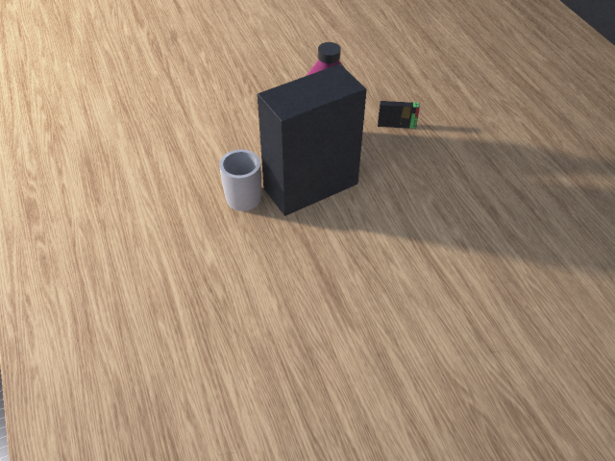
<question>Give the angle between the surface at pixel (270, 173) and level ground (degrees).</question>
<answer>90</answer>
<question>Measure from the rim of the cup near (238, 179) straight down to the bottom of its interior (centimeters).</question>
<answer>6.0</answer>
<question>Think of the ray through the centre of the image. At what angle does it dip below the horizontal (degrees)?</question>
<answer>50</answer>
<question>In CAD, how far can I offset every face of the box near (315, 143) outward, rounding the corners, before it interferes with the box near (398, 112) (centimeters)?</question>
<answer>9.9</answer>
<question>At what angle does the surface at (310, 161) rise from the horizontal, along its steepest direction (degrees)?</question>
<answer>90</answer>
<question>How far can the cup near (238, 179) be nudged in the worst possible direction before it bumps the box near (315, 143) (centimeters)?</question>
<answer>0.5</answer>
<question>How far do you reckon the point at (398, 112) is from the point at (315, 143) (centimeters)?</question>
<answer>22.0</answer>
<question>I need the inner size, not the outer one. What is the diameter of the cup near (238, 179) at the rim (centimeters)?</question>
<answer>4.4</answer>
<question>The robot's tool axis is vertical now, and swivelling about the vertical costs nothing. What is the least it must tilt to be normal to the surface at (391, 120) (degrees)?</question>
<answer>90</answer>
